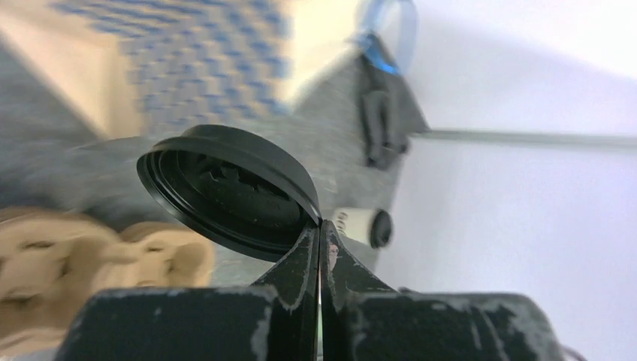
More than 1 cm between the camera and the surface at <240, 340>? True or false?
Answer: true
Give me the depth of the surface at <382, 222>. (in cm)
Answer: 70.2 cm
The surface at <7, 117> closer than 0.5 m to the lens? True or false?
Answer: true
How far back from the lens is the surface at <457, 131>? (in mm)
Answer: 1056 mm
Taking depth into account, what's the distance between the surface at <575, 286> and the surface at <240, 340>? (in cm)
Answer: 101.2 cm
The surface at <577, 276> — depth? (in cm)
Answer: 79.2 cm
